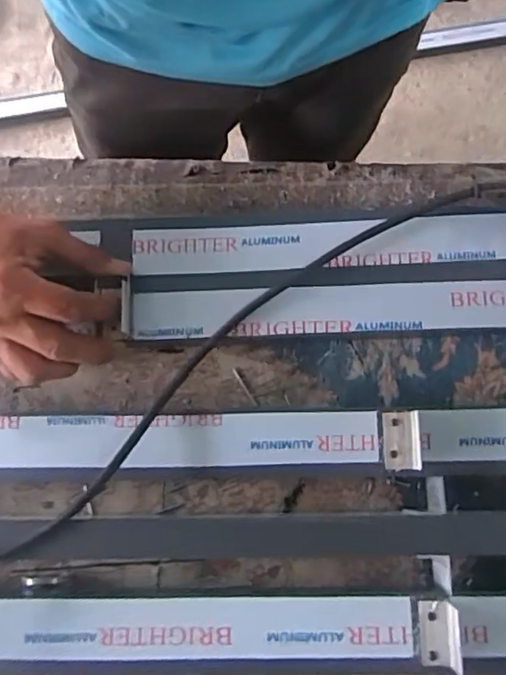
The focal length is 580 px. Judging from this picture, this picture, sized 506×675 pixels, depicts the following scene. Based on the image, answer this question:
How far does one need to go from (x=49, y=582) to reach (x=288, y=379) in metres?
0.236

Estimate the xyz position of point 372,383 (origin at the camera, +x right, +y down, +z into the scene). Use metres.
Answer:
(0.095, 0.037, 0.463)

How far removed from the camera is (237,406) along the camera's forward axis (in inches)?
18.34

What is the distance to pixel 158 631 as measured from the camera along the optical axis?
0.402 m

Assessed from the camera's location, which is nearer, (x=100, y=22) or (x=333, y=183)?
(x=100, y=22)

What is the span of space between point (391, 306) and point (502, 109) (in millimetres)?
1144

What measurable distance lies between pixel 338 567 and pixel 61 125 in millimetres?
1281

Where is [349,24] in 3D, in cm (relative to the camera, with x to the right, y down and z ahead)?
(7.2, -23.1, 42.5)

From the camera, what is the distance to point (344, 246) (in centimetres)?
44.8

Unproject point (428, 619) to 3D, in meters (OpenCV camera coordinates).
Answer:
(0.118, 0.188, 0.393)

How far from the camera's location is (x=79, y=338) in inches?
16.19

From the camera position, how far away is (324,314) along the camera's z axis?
17.62 inches

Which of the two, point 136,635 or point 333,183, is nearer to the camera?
point 136,635

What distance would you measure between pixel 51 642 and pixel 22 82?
1.374m

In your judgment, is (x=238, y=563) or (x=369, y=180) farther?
(x=369, y=180)

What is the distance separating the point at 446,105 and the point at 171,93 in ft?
3.523

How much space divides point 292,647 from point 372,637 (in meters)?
0.054

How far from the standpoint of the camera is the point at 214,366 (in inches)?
18.55

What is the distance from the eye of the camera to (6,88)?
4.650ft

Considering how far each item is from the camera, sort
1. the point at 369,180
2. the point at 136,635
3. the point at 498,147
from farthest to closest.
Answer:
the point at 498,147 → the point at 369,180 → the point at 136,635

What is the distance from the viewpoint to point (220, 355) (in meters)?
0.471

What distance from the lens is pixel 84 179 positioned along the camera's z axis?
0.495 meters

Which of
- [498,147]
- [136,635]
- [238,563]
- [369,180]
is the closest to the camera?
[136,635]
